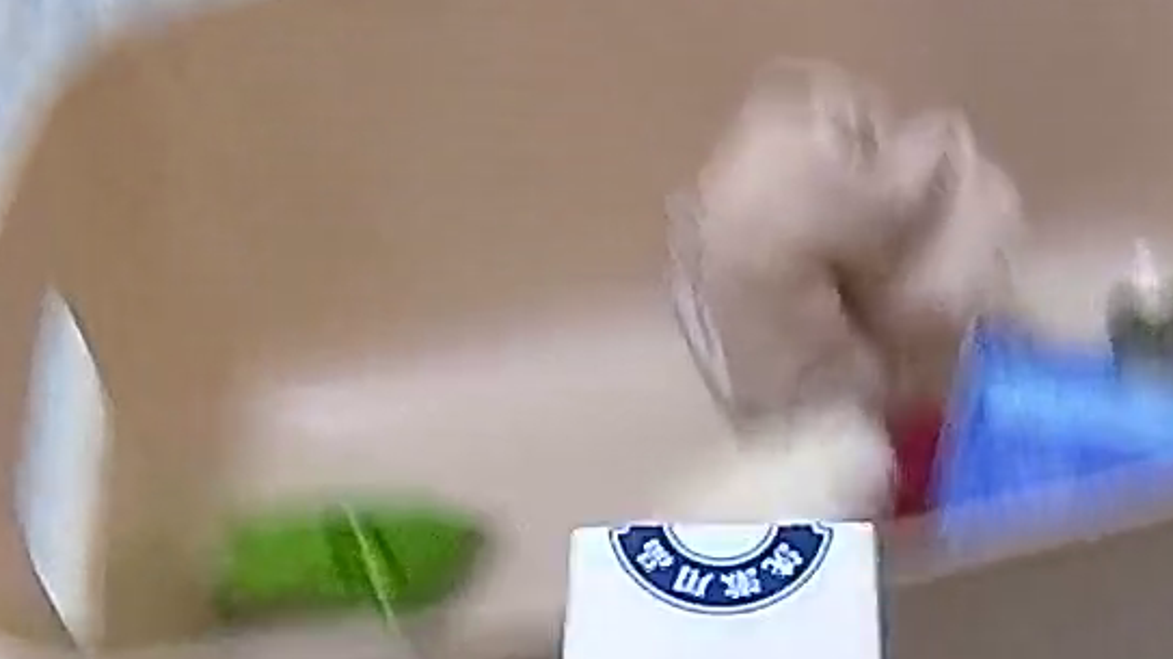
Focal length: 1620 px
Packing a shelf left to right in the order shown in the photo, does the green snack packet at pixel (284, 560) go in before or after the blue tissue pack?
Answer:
Before.
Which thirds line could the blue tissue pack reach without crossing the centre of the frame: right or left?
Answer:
Right.
